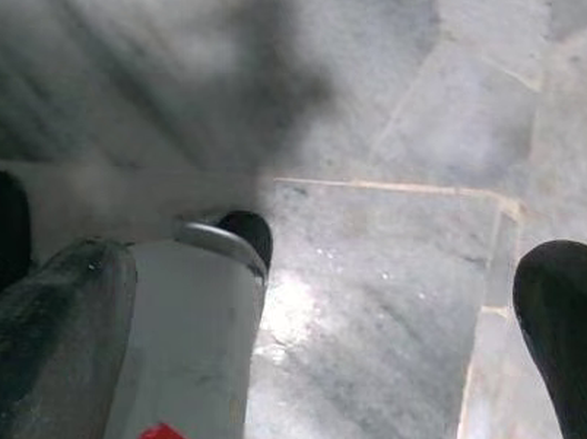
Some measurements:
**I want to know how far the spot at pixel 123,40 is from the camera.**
60.9 cm.

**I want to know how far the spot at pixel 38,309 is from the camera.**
7.0 cm.

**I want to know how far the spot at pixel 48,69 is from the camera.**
60.8 cm.

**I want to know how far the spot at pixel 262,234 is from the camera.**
60.9 cm.

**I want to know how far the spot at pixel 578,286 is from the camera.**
8.4 cm.

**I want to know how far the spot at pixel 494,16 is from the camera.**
62.5 cm.

